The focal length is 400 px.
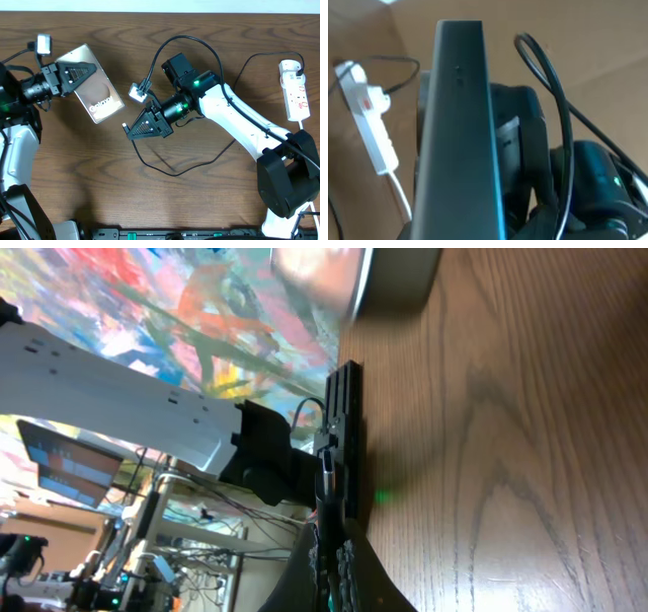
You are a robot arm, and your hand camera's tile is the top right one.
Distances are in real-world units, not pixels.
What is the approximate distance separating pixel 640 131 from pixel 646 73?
0.142 meters

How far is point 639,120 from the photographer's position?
0.982 metres

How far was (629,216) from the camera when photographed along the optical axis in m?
0.284

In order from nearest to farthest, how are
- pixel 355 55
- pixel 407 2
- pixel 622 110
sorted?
pixel 355 55
pixel 622 110
pixel 407 2

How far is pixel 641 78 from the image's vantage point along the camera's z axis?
3.197 ft

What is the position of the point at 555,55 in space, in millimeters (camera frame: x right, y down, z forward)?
(168, -165, 1006)

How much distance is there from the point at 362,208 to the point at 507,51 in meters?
0.583

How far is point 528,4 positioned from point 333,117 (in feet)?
1.997

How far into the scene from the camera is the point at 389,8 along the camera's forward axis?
1095mm

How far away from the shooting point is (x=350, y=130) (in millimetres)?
650

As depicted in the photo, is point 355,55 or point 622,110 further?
point 622,110

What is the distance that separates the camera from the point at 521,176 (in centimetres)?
26.9

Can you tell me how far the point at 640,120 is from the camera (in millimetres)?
981

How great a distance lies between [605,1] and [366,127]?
2.163 ft

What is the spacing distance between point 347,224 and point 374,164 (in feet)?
0.480

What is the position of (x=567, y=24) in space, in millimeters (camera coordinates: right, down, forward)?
(198, -241, 998)

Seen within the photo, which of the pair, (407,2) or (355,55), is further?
(407,2)

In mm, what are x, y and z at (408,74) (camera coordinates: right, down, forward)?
(-215, -123, 1044)

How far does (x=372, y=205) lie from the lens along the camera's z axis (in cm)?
63.0

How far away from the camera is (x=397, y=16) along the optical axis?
1086 millimetres

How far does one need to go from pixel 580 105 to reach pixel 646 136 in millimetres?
171

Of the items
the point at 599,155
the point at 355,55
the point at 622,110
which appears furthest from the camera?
the point at 622,110
